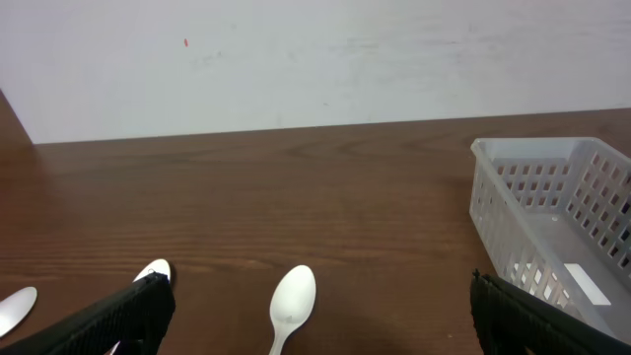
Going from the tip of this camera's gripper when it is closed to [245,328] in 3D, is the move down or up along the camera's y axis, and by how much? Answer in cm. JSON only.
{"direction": "down", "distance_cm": 9.2}

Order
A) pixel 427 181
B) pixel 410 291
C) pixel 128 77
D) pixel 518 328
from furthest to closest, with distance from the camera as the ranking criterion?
pixel 128 77, pixel 427 181, pixel 410 291, pixel 518 328

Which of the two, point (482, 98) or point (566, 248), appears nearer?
point (566, 248)

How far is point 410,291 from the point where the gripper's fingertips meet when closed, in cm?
22.3

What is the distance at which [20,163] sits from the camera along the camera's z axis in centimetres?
55.8

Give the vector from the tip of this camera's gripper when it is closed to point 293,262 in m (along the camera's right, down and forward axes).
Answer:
(-0.024, 0.052, 0.231)

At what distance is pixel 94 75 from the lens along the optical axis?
1.813 feet

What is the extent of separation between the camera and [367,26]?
0.509 meters

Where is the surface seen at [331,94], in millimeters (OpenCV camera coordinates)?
(24, -149, 568)

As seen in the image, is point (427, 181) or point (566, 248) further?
point (427, 181)

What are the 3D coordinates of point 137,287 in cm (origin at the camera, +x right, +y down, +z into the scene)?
(-4.6, 2.8, 8.2)

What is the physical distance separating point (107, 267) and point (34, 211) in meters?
0.196

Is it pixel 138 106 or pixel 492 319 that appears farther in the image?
pixel 138 106

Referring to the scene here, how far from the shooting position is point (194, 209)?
413mm

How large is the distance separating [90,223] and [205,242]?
168 millimetres

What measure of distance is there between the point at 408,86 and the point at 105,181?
517 millimetres

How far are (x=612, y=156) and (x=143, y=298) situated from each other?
385 millimetres

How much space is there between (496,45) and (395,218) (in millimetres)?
369

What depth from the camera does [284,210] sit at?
15.74 inches

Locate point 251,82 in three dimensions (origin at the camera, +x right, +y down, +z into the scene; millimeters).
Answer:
(-116, -167, 559)

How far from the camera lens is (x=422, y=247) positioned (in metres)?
0.335

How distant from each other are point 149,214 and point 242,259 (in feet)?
0.532

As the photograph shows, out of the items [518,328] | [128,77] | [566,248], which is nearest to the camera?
[518,328]

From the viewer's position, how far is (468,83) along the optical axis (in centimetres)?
55.9

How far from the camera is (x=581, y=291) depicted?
0.183 metres

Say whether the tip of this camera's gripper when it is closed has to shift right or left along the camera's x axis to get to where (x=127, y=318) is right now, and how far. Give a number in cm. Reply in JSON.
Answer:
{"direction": "left", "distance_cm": 4.5}

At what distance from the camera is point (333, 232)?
0.361m
